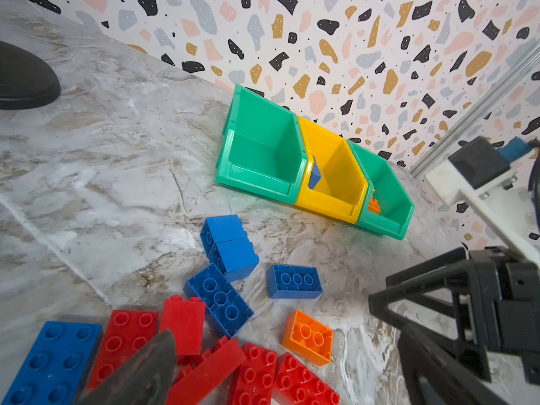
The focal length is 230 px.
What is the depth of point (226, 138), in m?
0.289
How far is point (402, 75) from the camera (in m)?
0.628
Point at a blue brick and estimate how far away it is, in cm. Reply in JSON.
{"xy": [293, 281], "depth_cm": 26.1}
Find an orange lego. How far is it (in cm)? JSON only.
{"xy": [309, 335], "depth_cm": 22.8}
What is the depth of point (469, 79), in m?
0.675
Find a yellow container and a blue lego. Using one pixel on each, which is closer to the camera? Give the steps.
Yellow container: pixel (341, 163), depth: about 46.0 cm
Blue lego: pixel (50, 377), depth: about 13.6 cm
Depths: 13.6 < 46.0
Closer: blue lego
